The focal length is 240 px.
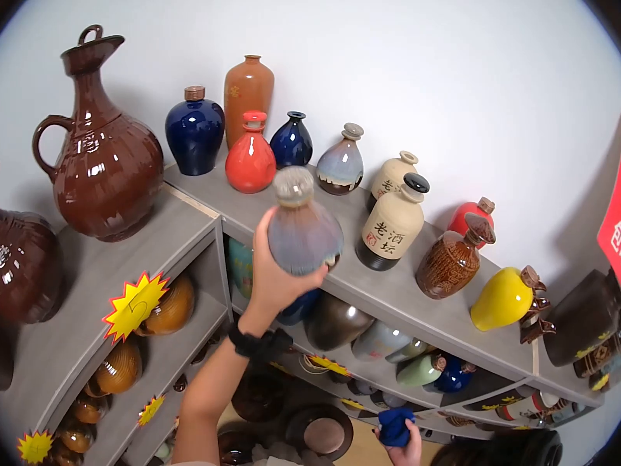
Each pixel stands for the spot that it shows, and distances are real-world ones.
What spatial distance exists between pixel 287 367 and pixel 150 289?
34.34 inches

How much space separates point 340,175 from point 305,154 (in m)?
0.11

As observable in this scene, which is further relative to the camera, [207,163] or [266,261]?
[207,163]

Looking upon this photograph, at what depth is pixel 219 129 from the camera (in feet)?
1.55

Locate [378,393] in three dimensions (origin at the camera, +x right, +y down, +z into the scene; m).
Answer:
(0.300, 0.692, 0.832)

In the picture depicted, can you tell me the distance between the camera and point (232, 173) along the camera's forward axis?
46.9 centimetres

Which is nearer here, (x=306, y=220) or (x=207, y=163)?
(x=306, y=220)

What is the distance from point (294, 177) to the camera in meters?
0.25

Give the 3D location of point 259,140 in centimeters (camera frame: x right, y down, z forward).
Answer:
(-10.1, -18.4, 44.2)

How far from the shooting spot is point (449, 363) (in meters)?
0.54

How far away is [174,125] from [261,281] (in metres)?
0.39

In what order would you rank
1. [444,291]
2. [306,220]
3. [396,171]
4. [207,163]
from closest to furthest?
1. [306,220]
2. [444,291]
3. [396,171]
4. [207,163]

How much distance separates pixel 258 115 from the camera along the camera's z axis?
0.40 m

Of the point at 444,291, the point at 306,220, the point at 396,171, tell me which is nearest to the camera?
the point at 306,220

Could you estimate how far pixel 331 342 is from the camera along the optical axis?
611mm

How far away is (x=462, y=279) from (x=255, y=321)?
334 mm

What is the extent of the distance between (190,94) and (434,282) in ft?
1.95

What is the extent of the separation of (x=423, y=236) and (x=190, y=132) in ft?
1.83

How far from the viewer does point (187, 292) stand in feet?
1.84

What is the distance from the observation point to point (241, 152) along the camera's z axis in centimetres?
44.6

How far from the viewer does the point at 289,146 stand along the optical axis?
1.799 feet

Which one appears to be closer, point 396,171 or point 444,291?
point 444,291

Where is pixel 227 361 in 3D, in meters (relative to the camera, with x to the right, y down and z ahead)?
(-0.113, 0.175, 0.278)
